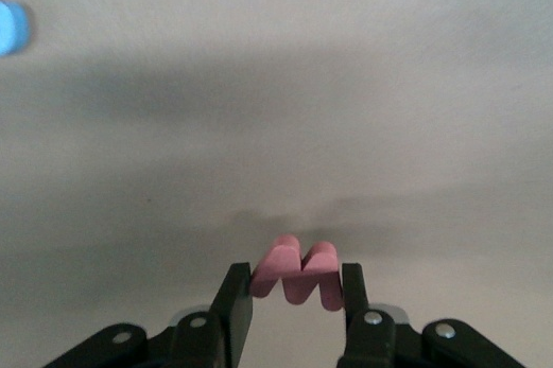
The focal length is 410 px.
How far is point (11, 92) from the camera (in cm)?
18.2
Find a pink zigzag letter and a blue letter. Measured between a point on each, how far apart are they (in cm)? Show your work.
Pink zigzag letter: pixel (296, 273), depth ≈ 15.3 cm
Blue letter: pixel (2, 25), depth ≈ 16.7 cm
Gap across the image ≈ 15.5 cm
Depth gap = 16.7 - 15.3 = 1.4 cm
Distance = √(gap across the image² + depth gap²) = √(15.5² + 1.4²) = 15.6 cm
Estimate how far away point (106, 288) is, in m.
0.210
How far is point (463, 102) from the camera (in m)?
0.179
